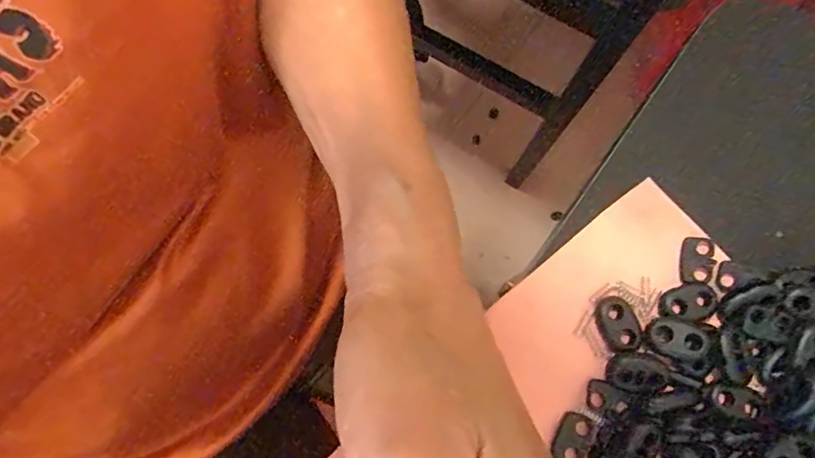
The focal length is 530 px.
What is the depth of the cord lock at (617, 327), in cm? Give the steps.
Endpoints: (604, 297), (633, 351)
Real size ≈ 2.3 cm
Size in the image = √((633 - 604)² + (351 - 297)²) = 61 px
Distance = focal length × real size / size in the image = 530 × 2.3 / 61 = 20.0 cm
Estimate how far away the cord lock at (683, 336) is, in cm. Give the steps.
Endpoints: (647, 329), (710, 347)
Real size ≈ 2.5 cm
Size in the image = √((710 - 647)² + (347 - 329)²) = 66 px
Distance = focal length × real size / size in the image = 530 × 2.5 / 66 = 20.1 cm
